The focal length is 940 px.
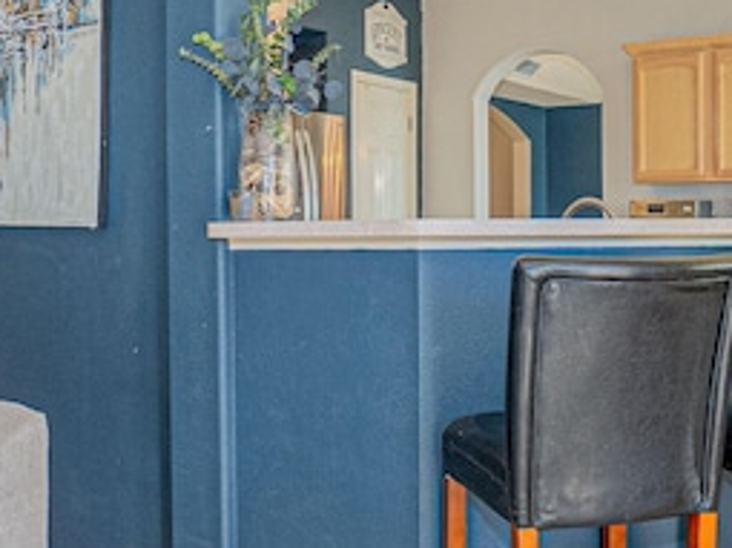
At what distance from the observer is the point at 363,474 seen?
7.59 ft

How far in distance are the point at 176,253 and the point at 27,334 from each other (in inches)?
32.5

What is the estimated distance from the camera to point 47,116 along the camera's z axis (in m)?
3.00

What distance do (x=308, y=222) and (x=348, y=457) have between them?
58 cm

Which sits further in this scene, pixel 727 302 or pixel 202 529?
pixel 202 529

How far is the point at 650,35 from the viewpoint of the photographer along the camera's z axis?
5689 millimetres

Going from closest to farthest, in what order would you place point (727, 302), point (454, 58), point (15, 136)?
1. point (727, 302)
2. point (15, 136)
3. point (454, 58)

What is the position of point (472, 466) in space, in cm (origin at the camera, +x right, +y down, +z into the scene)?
(23, 40, 201)

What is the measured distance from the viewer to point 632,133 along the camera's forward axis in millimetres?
5649

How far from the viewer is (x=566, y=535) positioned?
2321 mm

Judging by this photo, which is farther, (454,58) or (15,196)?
(454,58)

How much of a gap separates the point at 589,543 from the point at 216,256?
3.89 feet

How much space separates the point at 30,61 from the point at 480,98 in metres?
3.98

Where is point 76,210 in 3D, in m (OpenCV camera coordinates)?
(-0.86, -0.20, 2.94)

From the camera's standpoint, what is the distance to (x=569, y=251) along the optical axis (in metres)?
2.31

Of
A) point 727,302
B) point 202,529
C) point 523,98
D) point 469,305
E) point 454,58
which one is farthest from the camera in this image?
point 523,98

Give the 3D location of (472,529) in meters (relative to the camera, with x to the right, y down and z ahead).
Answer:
(0.26, 0.60, 2.29)

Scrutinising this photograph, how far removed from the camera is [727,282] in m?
1.76

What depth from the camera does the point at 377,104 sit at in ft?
20.5

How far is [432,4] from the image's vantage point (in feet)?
21.8

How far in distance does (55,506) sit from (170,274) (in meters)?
1.00

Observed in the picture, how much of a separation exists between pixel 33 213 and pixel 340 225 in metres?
1.29

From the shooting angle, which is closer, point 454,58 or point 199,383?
point 199,383
